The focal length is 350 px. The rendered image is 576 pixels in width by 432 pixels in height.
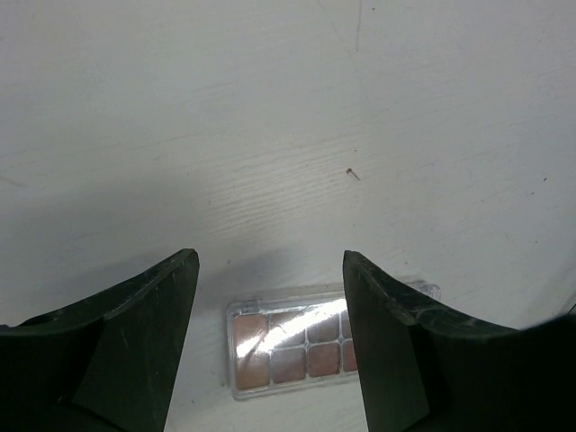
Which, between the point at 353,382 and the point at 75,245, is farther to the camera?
the point at 353,382

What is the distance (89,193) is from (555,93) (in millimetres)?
315

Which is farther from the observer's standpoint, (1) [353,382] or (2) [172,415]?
(1) [353,382]

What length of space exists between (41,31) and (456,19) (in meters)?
0.244

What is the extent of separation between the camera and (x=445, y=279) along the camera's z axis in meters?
0.229

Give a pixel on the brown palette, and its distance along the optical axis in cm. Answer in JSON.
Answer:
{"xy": [288, 349], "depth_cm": 20.0}

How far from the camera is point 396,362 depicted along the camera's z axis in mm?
78

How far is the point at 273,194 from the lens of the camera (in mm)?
200

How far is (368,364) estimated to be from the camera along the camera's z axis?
4.13 inches

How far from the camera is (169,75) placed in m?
0.186

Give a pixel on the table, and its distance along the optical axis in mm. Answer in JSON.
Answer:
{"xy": [270, 108], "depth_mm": 199}

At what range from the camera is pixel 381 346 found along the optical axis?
9.1cm

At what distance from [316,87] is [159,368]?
168mm

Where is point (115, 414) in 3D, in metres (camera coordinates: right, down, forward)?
(-0.038, 0.045, 0.081)

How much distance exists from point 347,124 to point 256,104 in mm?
56

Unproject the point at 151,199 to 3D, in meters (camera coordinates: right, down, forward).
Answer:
(-0.067, -0.010, 0.184)

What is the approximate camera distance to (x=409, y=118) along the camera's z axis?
22.2 cm

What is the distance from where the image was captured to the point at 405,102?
0.221m

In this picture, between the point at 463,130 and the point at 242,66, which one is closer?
the point at 242,66
